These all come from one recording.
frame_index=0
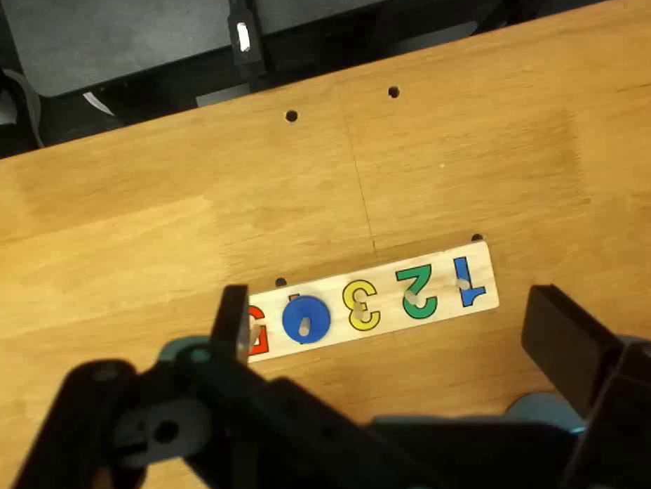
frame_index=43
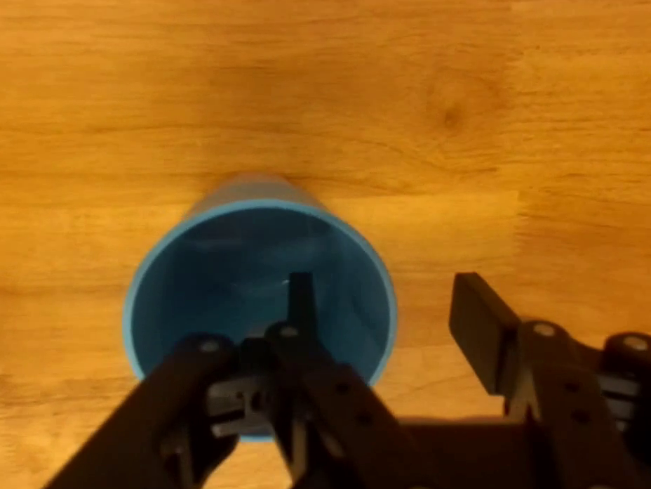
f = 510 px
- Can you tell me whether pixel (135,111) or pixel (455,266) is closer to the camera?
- Pixel (135,111).
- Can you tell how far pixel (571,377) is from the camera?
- 10.1 cm.
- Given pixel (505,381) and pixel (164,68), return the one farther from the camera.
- Pixel (164,68).
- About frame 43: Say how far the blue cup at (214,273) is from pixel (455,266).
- 11.2 cm.
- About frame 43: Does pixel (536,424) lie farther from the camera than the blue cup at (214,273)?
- No.
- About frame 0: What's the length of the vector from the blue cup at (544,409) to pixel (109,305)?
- 36.6 cm.
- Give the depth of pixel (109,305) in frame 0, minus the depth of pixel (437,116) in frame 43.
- 20.4 cm.
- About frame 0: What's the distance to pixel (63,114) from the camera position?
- 129.0 cm.
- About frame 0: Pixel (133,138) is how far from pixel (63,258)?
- 11.7 cm.
